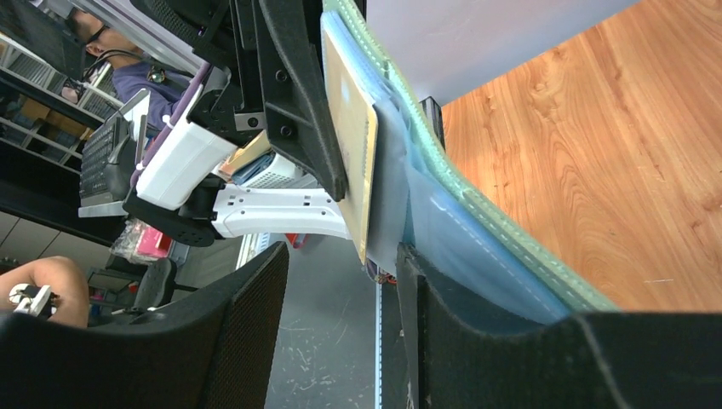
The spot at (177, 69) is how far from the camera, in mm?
653 millimetres
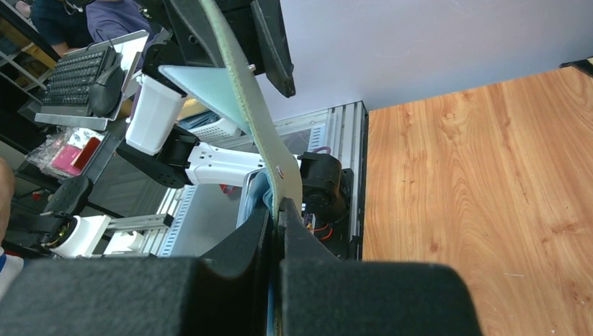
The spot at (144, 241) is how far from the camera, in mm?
819 millimetres
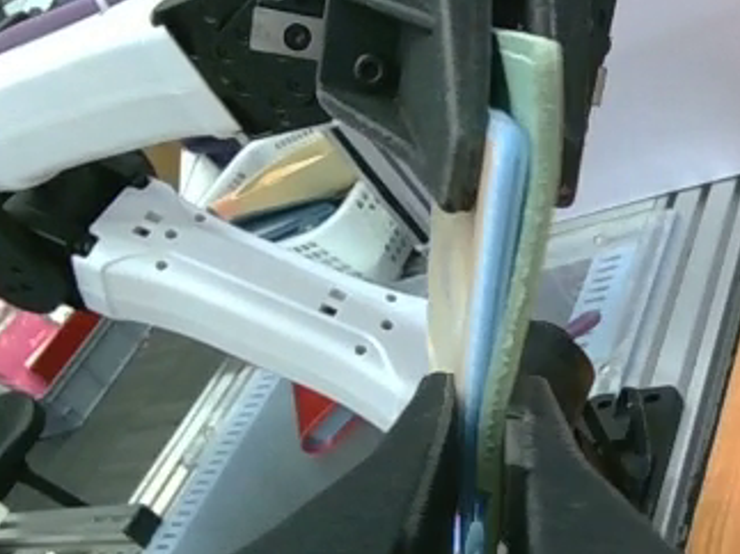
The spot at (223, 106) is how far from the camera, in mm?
372 millimetres
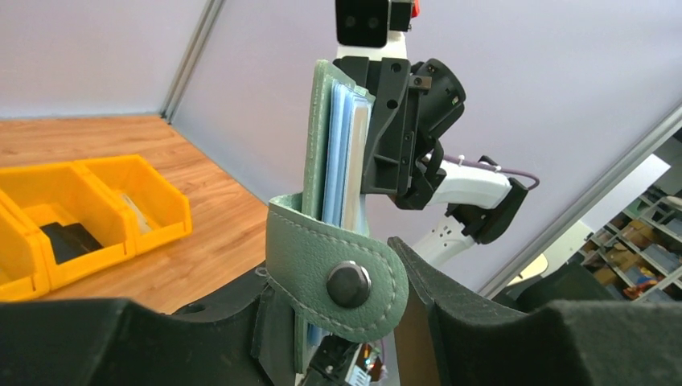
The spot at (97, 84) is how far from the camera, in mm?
781 millimetres
